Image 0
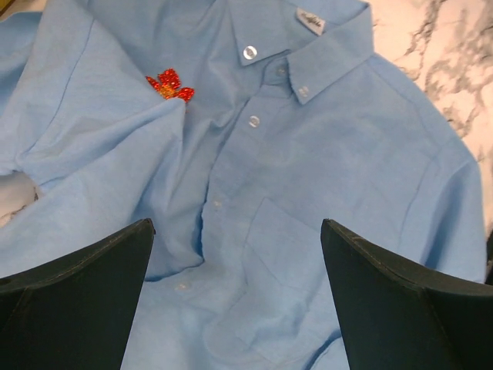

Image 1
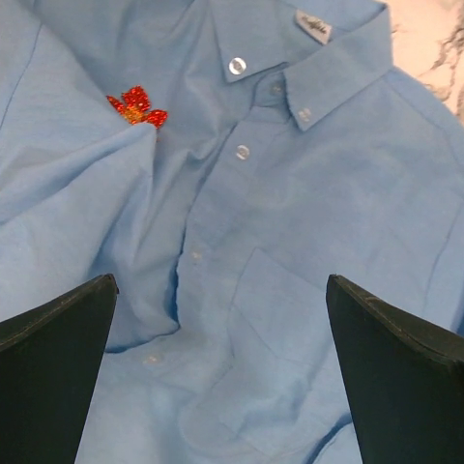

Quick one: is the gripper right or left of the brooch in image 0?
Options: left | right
right
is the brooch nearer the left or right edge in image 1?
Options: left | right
left
